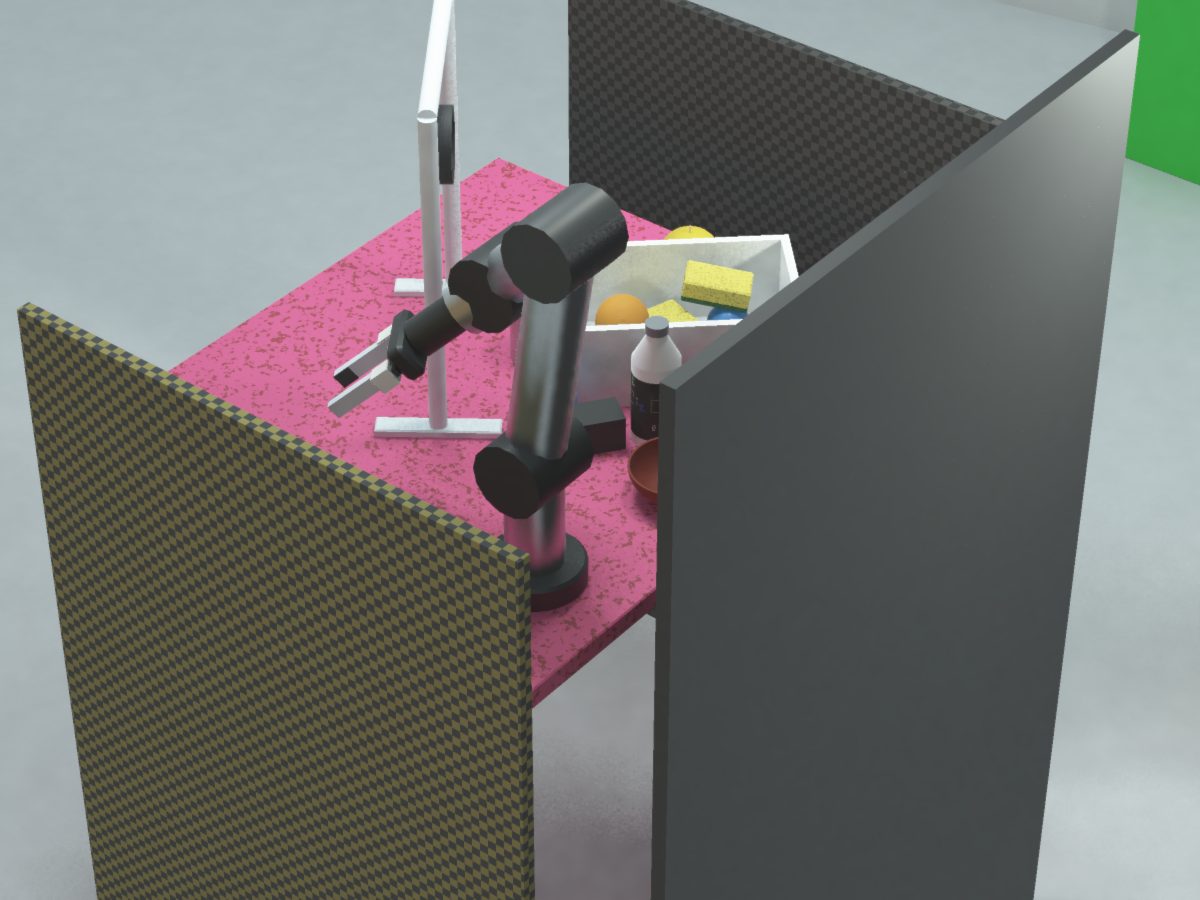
<question>What distance separates the bottle at pixel <647, 375> from the camera? Reply in plain English.</question>
<answer>The camera is separated from the bottle at pixel <647, 375> by 377 centimetres.</answer>
<question>For this image, determine the depth of pixel <780, 251>. Reply in plain English.</question>
<answer>The estimated depth of pixel <780, 251> from the camera is 402 centimetres.</answer>
<question>I'm trying to figure out how much farther back pixel <689, 261> is than pixel <519, 395>. Any idea? Reply in plain English.</question>
<answer>From the camera, pixel <689, 261> is more distant than pixel <519, 395> by 55 centimetres.</answer>
<question>Give the depth of the sponge at pixel <717, 286> relative to the camera. Reply in plain English.</question>
<answer>The estimated depth of the sponge at pixel <717, 286> from the camera is 395 centimetres.</answer>
<question>Okay, pixel <625, 159> versus pixel <388, 361>: which one's closer to the camera? Reply in plain English.</question>
<answer>Of the two, pixel <625, 159> and pixel <388, 361>, the one nearest the camera is pixel <388, 361>.</answer>
<question>Quick check: how far is pixel <625, 159> from the bottle at pixel <647, 375>? Reply in plain English.</question>
<answer>The distance separating pixel <625, 159> and the bottle at pixel <647, 375> is roughly 79 centimetres.</answer>
